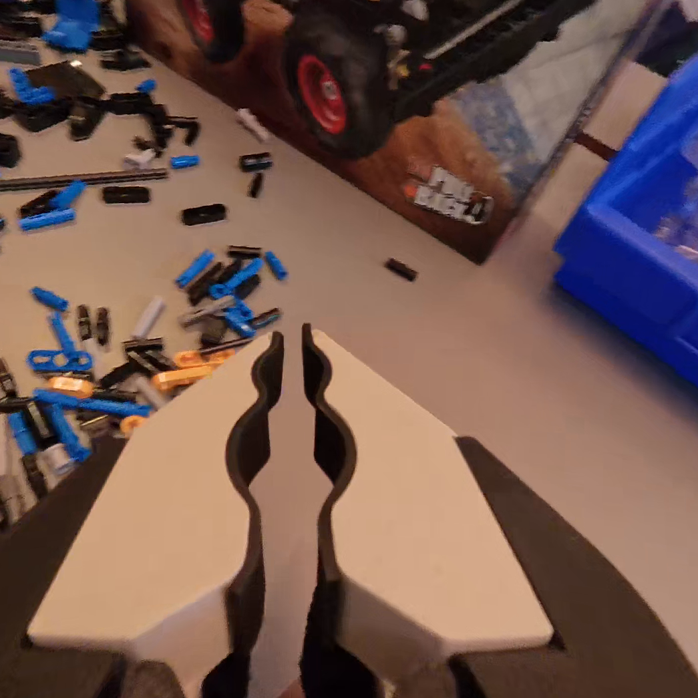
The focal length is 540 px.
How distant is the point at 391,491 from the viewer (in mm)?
83

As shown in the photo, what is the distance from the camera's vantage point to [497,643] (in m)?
0.063

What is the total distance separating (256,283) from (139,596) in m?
0.187

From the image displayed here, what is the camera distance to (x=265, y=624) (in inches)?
6.30

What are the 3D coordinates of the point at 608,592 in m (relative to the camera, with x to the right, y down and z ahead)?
(0.033, 0.032, 0.071)

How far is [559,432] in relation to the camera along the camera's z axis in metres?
0.240

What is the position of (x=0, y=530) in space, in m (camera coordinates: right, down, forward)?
(-0.108, 0.057, 0.152)

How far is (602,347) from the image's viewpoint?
28.1 cm

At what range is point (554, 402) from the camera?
9.84 inches

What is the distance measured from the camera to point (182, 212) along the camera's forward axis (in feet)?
0.832

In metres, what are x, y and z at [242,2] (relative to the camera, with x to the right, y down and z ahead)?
(-0.056, -0.171, 0.280)

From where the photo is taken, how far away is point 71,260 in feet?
0.738

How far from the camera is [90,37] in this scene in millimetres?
317
